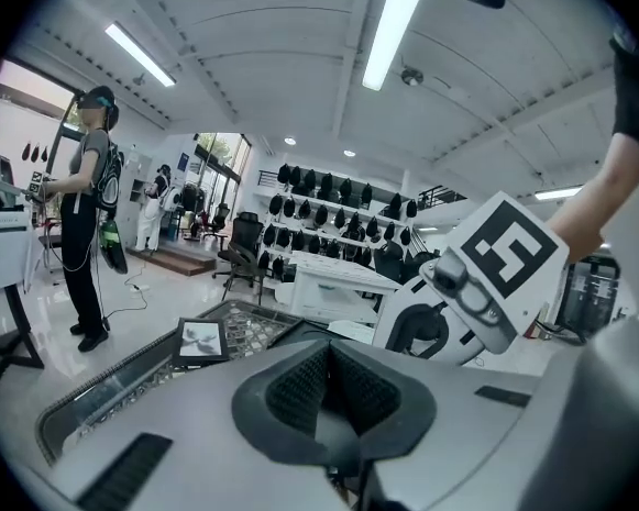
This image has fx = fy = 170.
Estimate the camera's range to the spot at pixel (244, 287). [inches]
It's about 91.0 inches away.
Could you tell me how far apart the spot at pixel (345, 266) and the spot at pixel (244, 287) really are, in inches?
About 69.4 inches, straight-line.
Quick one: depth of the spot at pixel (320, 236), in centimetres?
Approximately 215.6 centimetres.
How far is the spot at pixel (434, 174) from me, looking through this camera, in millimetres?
The camera is 2546 millimetres from the spot at pixel (434, 174).
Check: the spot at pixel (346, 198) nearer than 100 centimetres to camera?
no
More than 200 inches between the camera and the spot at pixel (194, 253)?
no
